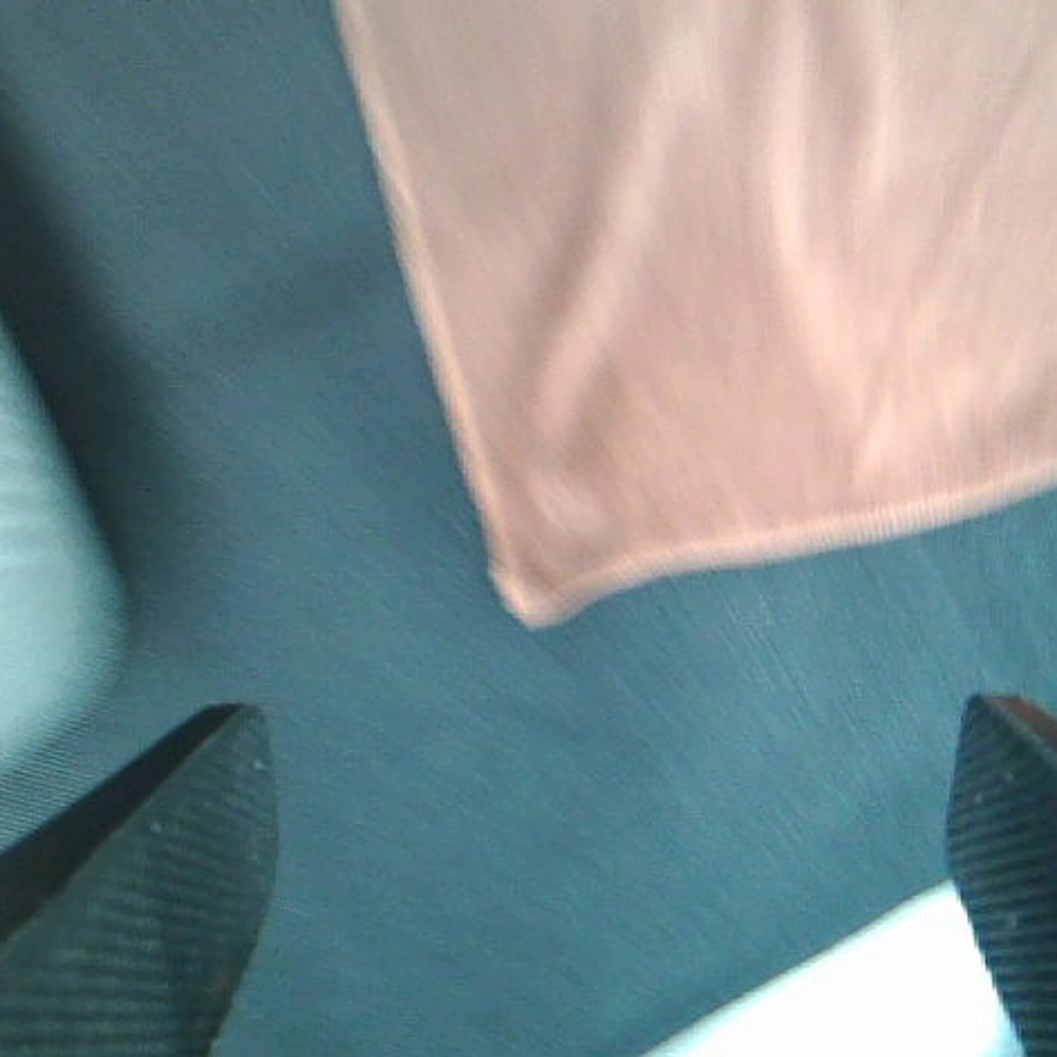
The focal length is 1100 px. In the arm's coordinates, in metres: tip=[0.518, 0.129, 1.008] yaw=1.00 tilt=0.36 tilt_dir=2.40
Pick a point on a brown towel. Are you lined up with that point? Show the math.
Brown towel: pixel (782, 278)
Spot straight below the gripper: (544, 572)
Gap right in the image ≈ 0.086 m
Gap up in the image ≈ 0.109 m
Image right, in the arm's axes = (cos(yaw), sin(yaw)) = (cos(1.00), sin(1.00)) = (0.540, 0.841)
Image up, in the arm's axes = (-sin(yaw), cos(yaw)) = (-0.841, 0.540)
Move = gap right * image right + gap up * image up = 0.086 * (0.540, 0.841) + 0.109 * (-0.841, 0.540) = (-0.045, 0.131) m
Target = tip + move = (0.518, 0.129) + (-0.045, 0.131) = (0.473, 0.260) m
Length of the move = sqrt((-0.045)^2 + 0.131^2) = 0.139 m
Lined up (within 0.02 m)? 0.139 >= 0.02, so no
